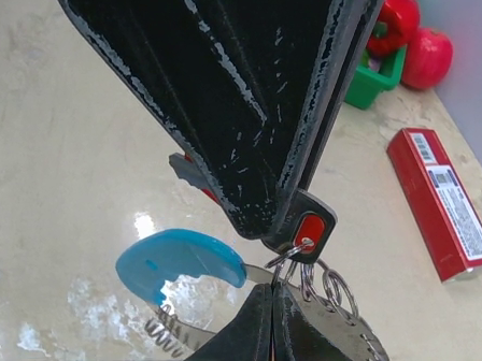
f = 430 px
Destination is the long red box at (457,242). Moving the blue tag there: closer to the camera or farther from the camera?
farther
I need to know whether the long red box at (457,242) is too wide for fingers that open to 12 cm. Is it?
nope
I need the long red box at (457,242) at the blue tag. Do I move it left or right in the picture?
left
